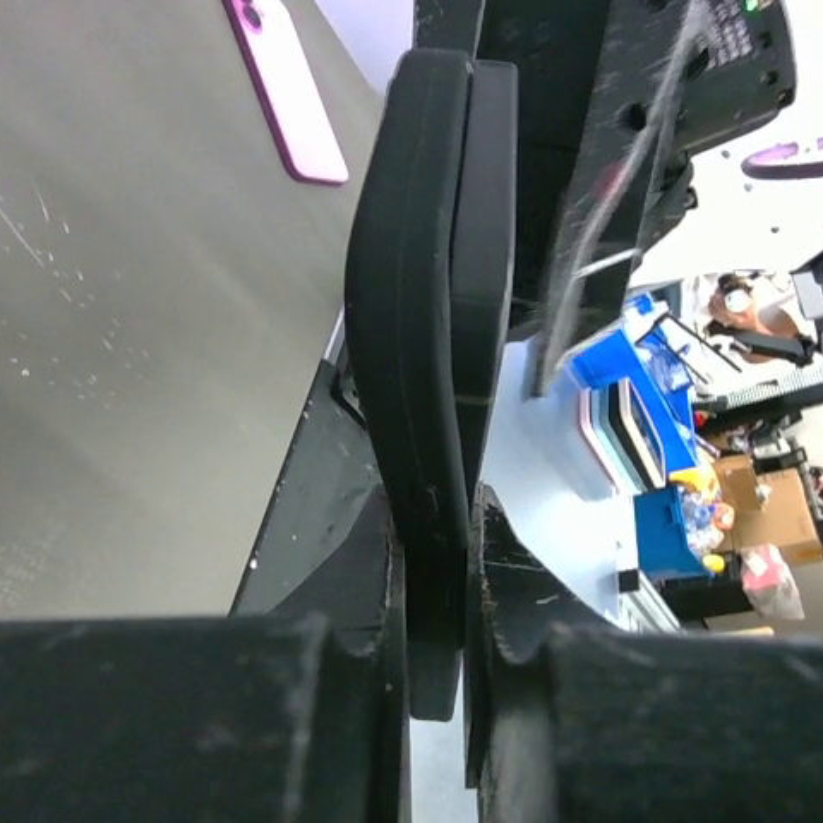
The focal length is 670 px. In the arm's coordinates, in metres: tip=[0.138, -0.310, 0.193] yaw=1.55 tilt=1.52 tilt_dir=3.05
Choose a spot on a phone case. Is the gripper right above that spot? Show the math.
Phone case: at (402, 309)
Spot straight below the gripper: (20, 633)
Offset right in the image ≈ -0.064 m (as if seen from straight overhead; perspective puts the point's pixel right of the landing spot)
Offset up in the image ≈ -0.014 m (as if seen from straight overhead; perspective puts the point's pixel above the landing spot)
Image right, in the arm's axes = (cos(yaw), sin(yaw)) = (cos(1.55), sin(1.55)) = (0.021, 1.000)
Image up, in the arm's axes = (-sin(yaw), cos(yaw)) = (-1.000, 0.021)
Move = offset right · image right + offset up · image up = -0.064 · (0.021, 1.000) + (-0.014) · (-1.000, 0.021) = (0.013, -0.064) m
New position = tip + move = (0.138, -0.310) + (0.013, -0.064) = (0.151, -0.374) m
Length of the move = √(0.013² + (-0.064)²) = 0.065 m
Lined up (within 0.02 m)? 0.065 ≥ 0.02, so no
